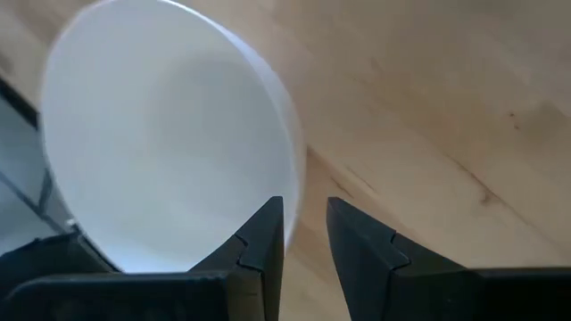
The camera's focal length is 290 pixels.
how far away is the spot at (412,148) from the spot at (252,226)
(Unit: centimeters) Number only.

11.2

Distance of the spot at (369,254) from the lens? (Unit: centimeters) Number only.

7.1

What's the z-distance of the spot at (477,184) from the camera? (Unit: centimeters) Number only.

15.0

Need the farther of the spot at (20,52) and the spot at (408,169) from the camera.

spot at (20,52)

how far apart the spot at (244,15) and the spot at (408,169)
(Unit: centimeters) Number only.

12.7

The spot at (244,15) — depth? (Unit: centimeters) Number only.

16.8

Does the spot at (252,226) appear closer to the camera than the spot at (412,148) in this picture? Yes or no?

Yes

